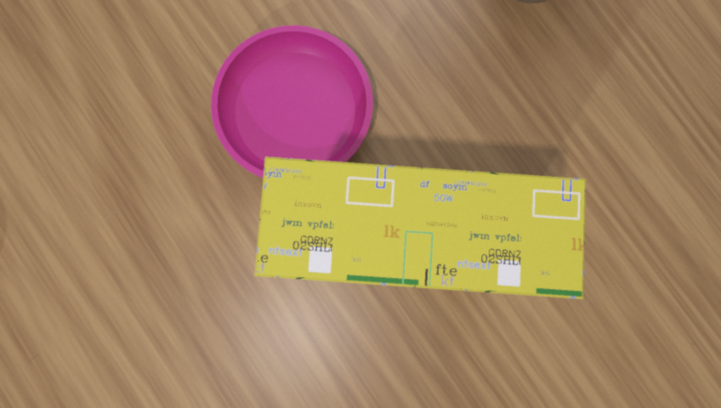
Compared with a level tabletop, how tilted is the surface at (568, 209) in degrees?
roughly 0°
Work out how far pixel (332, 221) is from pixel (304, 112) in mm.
roughly 168 millimeters
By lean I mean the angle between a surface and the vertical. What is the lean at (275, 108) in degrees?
roughly 90°
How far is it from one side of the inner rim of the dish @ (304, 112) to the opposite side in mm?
roughly 91 millimeters
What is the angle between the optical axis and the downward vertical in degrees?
roughly 6°
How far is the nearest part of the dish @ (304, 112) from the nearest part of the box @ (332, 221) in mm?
roughly 11 millimeters
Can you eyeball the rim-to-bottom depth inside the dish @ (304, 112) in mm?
roughly 16 millimeters
